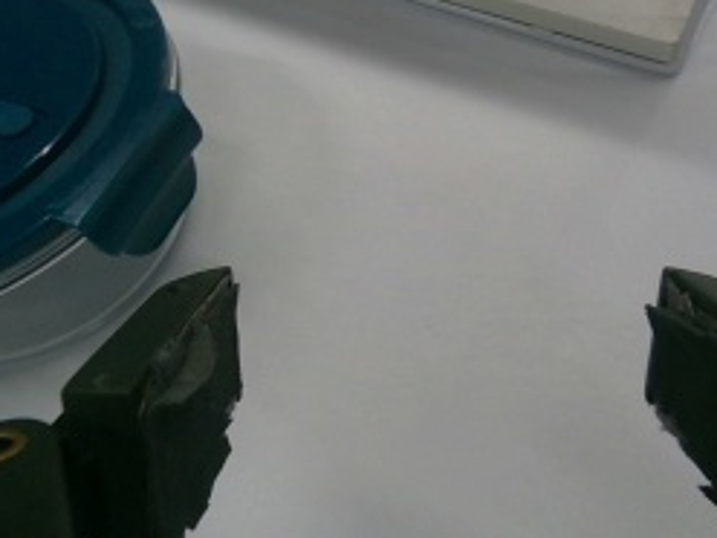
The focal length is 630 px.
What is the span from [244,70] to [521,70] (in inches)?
4.90

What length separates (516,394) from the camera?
0.631 feet

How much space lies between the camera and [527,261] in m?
0.217

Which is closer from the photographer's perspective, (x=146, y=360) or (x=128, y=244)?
(x=146, y=360)

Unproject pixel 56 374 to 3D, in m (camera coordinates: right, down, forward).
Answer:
(-0.102, 0.036, 0.218)

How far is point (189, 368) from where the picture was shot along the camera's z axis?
0.081 metres

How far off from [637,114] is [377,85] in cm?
10.9

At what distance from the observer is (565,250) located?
21.7cm

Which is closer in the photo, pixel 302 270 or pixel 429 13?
pixel 302 270

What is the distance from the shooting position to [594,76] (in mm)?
259

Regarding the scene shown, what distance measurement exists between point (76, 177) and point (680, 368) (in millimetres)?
148

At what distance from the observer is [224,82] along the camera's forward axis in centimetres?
28.8

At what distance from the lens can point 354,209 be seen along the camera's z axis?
240mm

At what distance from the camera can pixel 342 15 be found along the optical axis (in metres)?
0.303

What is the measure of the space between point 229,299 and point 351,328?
11.8 centimetres

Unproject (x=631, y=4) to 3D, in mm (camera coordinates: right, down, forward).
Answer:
(116, -112, 260)

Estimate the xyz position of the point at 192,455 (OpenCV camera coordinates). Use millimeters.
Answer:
(-20, 23, 79)

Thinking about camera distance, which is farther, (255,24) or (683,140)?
(255,24)

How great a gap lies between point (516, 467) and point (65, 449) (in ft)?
0.465

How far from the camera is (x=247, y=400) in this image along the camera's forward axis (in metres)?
0.204

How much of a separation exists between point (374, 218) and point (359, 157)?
3.1 cm

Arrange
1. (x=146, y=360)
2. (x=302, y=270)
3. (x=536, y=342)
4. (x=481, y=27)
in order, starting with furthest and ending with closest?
(x=481, y=27) > (x=302, y=270) > (x=536, y=342) > (x=146, y=360)

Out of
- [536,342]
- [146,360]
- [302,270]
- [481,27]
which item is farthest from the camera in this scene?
[481,27]
